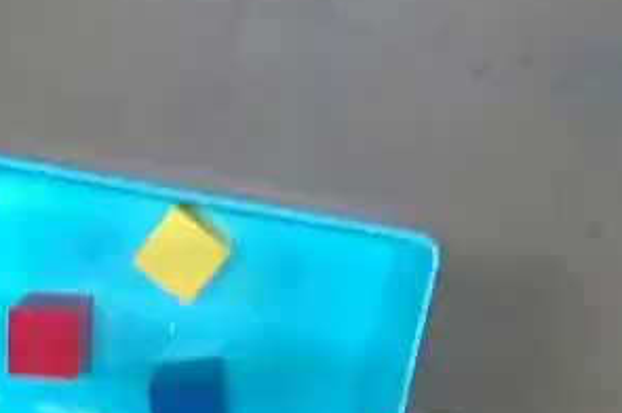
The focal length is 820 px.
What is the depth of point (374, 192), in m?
0.594
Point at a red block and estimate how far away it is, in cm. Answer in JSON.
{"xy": [51, 323], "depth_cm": 55.8}
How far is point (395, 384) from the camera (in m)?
0.529
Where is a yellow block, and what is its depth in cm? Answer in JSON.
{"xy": [184, 253], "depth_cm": 54.4}
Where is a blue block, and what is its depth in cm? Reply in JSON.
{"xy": [188, 390], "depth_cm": 56.1}
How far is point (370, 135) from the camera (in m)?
0.590
